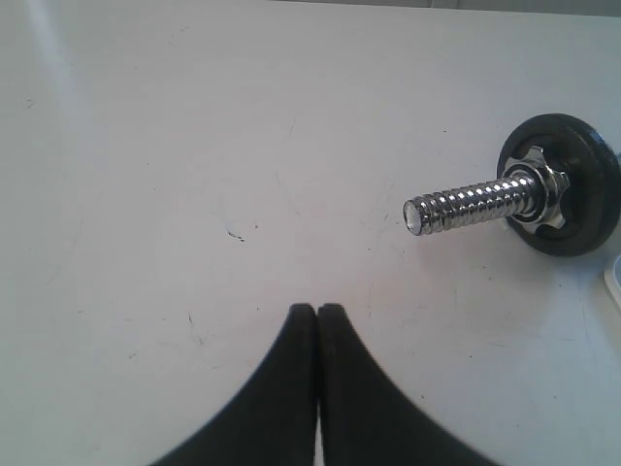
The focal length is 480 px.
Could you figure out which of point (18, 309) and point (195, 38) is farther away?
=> point (195, 38)
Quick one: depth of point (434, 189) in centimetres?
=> 37 cm
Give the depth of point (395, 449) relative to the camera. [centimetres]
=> 6 cm
